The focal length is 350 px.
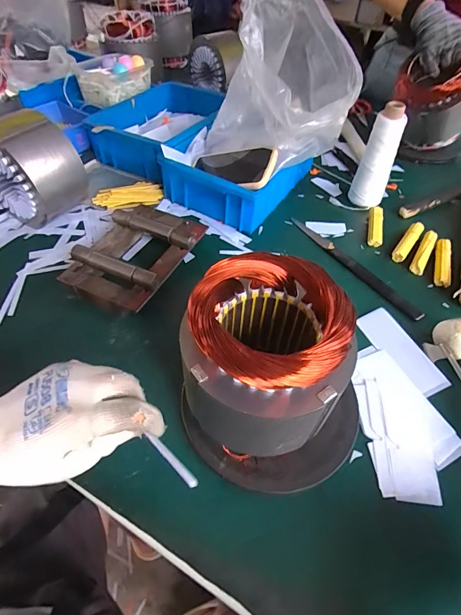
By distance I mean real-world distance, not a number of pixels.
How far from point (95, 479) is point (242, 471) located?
14.7 centimetres

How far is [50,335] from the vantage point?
466mm

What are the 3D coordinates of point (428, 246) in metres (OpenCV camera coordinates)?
(0.326, -0.100, 0.582)

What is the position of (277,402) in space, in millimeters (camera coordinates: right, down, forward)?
(37, 74, 277)

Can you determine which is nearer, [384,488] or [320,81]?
[384,488]

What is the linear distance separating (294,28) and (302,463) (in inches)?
24.96

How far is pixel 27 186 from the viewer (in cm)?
51.8

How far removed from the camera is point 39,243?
578 millimetres

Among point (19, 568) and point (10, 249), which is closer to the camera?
point (19, 568)

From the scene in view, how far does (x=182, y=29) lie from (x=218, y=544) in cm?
127.0

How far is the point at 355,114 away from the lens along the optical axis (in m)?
0.972

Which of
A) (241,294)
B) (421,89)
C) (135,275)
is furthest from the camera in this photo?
(421,89)

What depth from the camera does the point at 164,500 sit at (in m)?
0.356

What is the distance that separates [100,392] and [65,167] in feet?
1.506

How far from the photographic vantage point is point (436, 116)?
73.7 centimetres

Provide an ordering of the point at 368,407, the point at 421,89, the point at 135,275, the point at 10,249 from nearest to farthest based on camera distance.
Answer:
the point at 368,407 < the point at 135,275 < the point at 10,249 < the point at 421,89

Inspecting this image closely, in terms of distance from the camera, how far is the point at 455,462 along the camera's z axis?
0.376 metres

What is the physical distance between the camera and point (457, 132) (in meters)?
0.758

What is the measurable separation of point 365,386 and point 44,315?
16.98 inches

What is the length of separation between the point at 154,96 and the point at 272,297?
70.1 centimetres

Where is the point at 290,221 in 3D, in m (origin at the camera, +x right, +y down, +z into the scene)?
(0.108, -0.155, 0.640)

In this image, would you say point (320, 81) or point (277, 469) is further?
point (320, 81)

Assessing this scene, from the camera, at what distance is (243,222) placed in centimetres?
58.1
